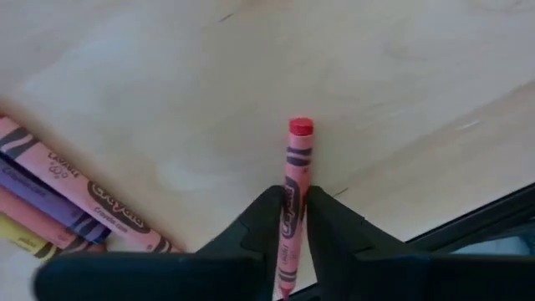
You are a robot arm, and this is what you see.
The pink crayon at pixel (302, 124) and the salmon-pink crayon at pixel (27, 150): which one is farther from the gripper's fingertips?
the salmon-pink crayon
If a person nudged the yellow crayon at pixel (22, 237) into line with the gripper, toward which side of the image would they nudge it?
right
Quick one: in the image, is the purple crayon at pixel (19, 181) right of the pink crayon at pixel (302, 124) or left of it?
left
